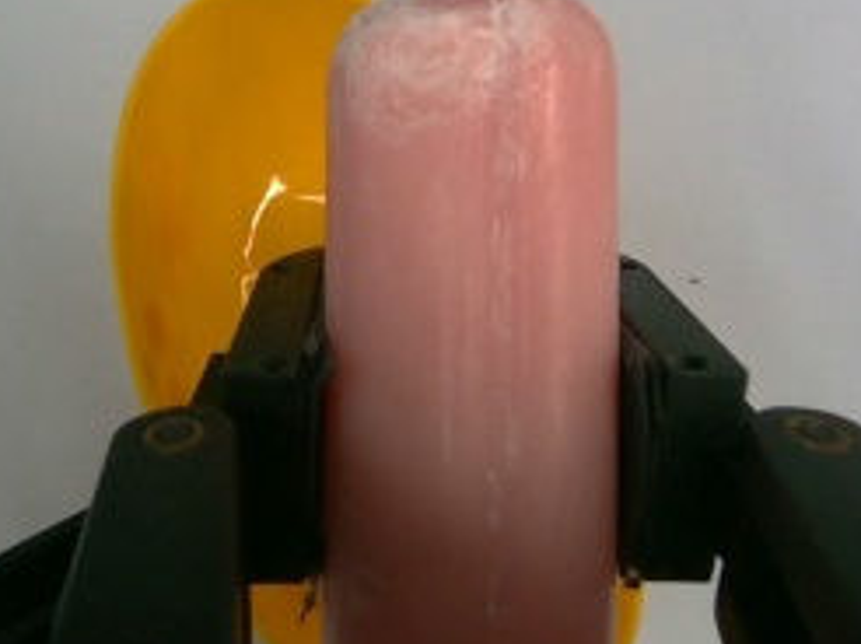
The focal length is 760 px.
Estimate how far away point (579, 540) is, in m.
0.073
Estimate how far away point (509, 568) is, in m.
0.071
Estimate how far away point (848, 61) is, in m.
0.195
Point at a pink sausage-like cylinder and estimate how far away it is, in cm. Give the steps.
Pixel: (470, 418)
Edges: (331, 334), (615, 338)
Apparent size = sqrt((615 - 331)^2 + (338 - 334)^2) = 284 px
True size ≈ 2.8 cm
Depth = focal length * true size / apparent size = 760 * 2.8 / 284 = 7.5 cm
